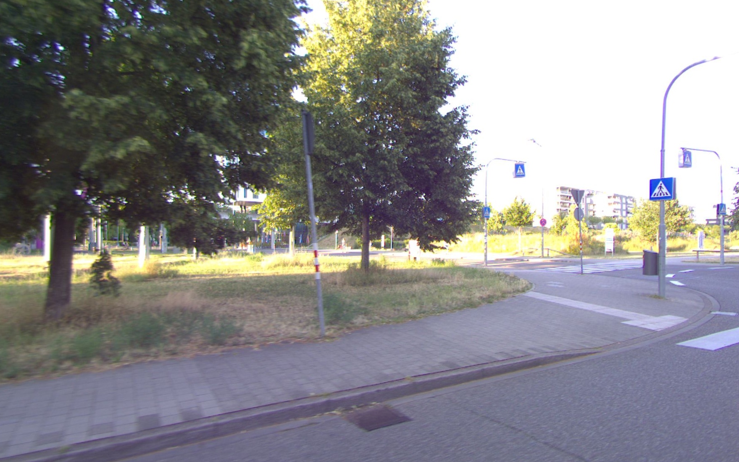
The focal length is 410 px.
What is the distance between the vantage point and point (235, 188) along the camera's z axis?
9420mm

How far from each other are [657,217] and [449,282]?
42868 millimetres

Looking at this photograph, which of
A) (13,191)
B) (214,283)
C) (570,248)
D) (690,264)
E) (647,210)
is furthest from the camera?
(647,210)

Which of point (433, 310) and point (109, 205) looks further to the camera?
point (433, 310)

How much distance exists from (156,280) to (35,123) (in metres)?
8.89

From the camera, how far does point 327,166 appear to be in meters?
14.4

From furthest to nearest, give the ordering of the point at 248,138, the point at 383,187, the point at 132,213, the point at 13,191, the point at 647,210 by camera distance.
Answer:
the point at 647,210 > the point at 383,187 > the point at 248,138 > the point at 132,213 > the point at 13,191

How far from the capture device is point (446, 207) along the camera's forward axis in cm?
1415

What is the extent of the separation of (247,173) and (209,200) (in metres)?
0.88

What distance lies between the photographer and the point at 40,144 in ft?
18.7

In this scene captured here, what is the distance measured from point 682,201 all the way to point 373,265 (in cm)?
4361

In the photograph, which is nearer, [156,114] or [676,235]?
[156,114]

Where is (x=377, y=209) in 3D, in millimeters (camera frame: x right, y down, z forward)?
(257, -671, 13148)

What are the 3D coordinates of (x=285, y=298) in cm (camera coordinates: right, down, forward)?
(-189, 147, 926)

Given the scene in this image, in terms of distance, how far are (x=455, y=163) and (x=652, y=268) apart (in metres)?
12.7

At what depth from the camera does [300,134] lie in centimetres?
582

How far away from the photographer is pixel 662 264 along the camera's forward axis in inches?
845

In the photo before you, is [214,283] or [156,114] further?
[214,283]

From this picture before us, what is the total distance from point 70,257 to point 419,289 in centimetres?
751

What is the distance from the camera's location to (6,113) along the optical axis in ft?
15.2

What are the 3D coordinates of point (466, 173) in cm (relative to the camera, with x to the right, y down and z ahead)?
(315, -180, 1360)

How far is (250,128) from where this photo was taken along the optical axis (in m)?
6.61

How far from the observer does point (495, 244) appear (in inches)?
1658
